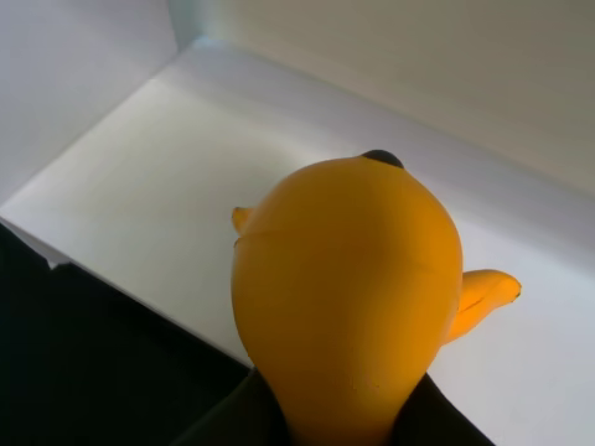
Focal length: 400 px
<question>Camera-to-orange toy at 346,291 range in cm? No need to be exact.</question>
<answer>~7 cm</answer>
<question>Which is the more distant of the spot at 541,392 and the spot at 516,259?</question>
<answer>The spot at 516,259</answer>
<question>Which is the more faraway one, the spot at 180,352 or the spot at 475,71?</question>
<answer>The spot at 180,352</answer>
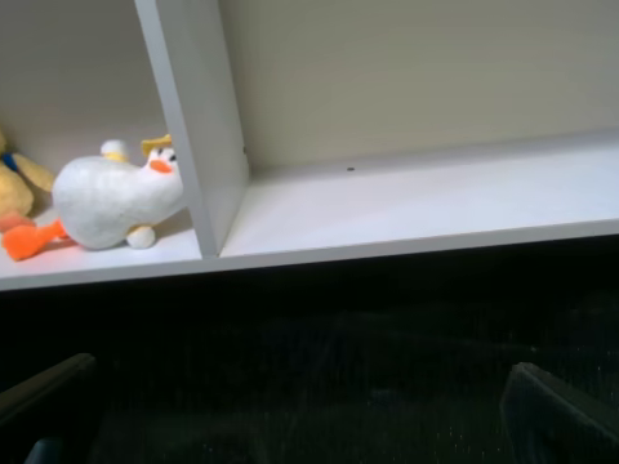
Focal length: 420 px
<question>Camera-to-divider at 196,129 range in cm? No need to be exact.</question>
<answer>~31 cm</answer>
<question>Which is the more distant of the spot at 484,335 and the spot at 610,259?</question>
<answer>The spot at 610,259</answer>
<question>Which is the more faraway one, the spot at 304,395 or the spot at 288,174?</question>
<answer>The spot at 288,174</answer>
